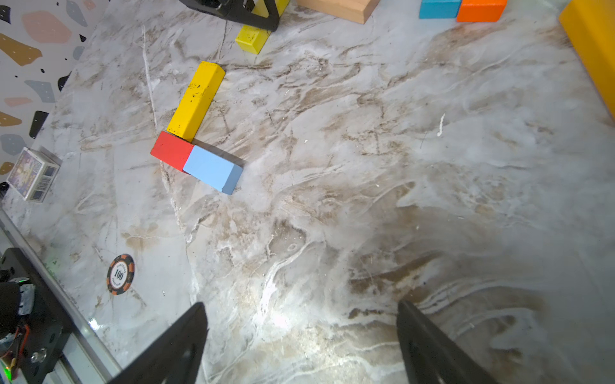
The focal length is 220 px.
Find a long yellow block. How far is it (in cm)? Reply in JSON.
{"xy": [189, 115], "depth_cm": 24.4}
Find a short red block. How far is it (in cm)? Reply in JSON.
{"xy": [171, 149], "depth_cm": 23.9}
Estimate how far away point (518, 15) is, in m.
0.17
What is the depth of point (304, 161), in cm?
19.9
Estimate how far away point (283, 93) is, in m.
0.23
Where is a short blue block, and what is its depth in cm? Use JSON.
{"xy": [206, 165], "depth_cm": 21.7}
